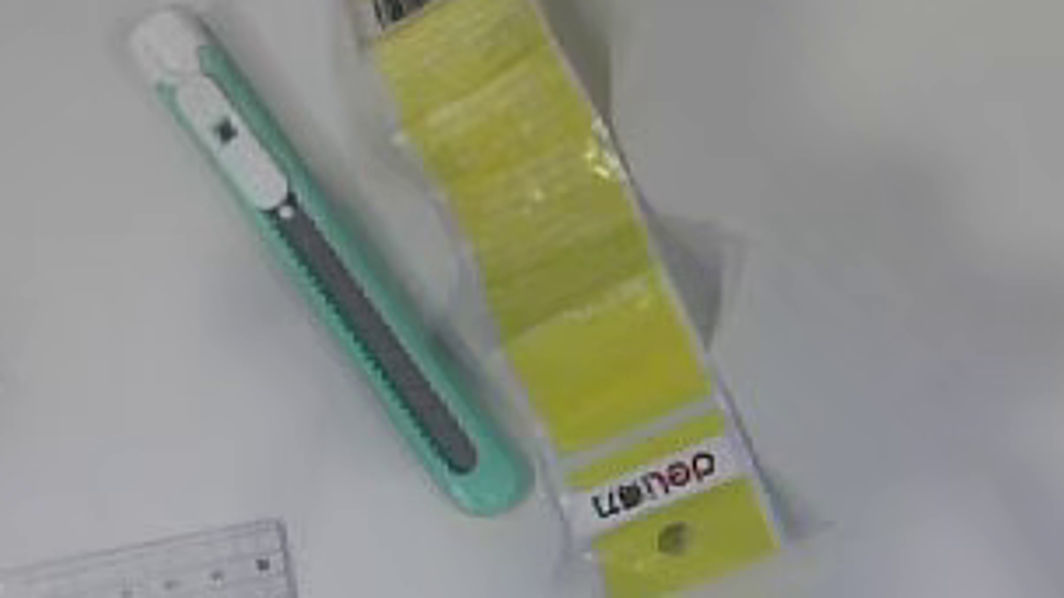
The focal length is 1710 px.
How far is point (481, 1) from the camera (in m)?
0.344
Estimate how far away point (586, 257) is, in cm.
33.8
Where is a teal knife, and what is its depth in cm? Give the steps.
Pixel: (330, 257)
Edge pixels: (154, 14), (506, 506)
Apparent size = √((506 − 154)² + (506 − 14)²) = 605 px
Actual size ≈ 12.8 cm
Depth = focal length × actual size ÷ apparent size = 1710 × 12.8 ÷ 605 = 36.2 cm
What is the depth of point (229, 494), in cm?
36.2
